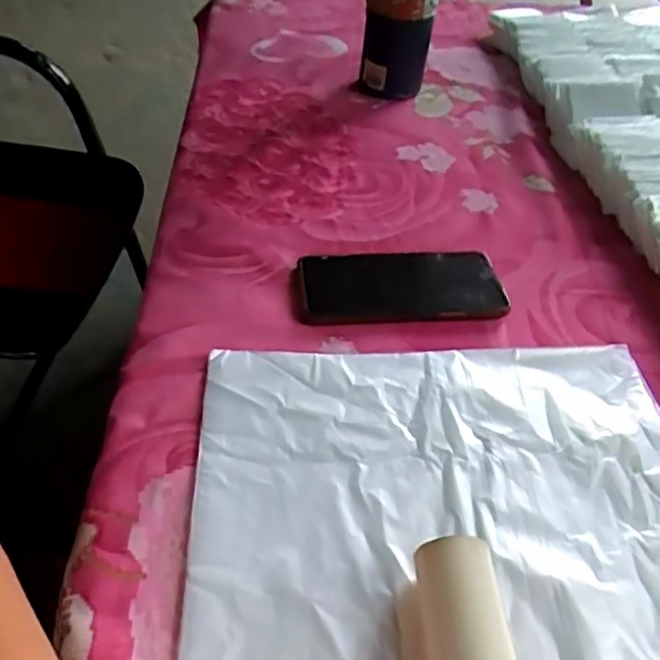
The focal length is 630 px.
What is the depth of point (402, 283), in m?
0.51
